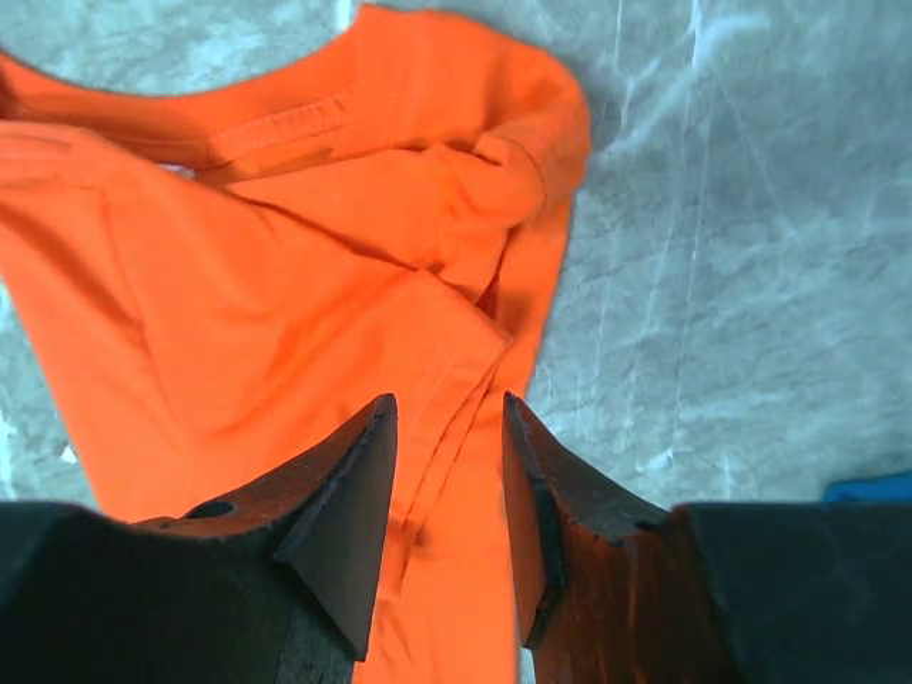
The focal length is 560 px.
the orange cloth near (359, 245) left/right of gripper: Left
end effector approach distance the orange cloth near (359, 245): 8.6 cm
